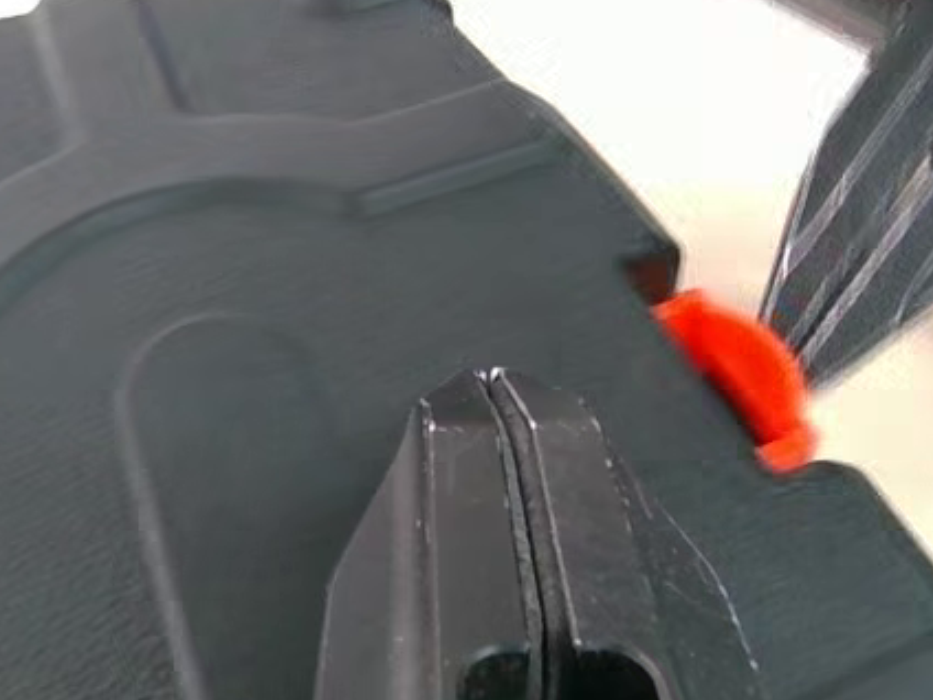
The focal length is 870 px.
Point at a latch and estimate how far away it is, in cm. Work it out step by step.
Pixel: (733, 366)
Edge pixels: (689, 288), (813, 456)
Span in the image = √((813 - 689)² + (456 - 288)²) = 209 px
Real span ≈ 2.9 cm
Distance from the camera = focal length · real span / span in the image = 870 · 2.9 / 209 = 12.1 cm
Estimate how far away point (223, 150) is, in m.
0.141
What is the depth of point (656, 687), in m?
0.056
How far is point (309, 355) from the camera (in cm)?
11.3
